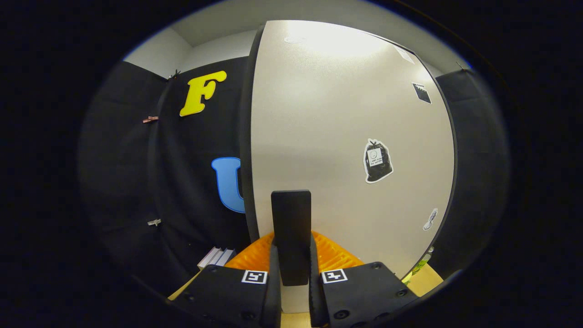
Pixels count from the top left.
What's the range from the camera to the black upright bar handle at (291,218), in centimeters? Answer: 11.8 cm.
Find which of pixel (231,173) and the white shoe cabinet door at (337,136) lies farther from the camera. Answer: Pixel (231,173).
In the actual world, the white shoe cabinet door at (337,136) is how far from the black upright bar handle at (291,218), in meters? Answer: 0.106 m.
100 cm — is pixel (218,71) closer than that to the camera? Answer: Yep.
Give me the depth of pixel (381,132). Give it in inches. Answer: 6.1 in.
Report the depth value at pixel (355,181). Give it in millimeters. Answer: 158 mm.
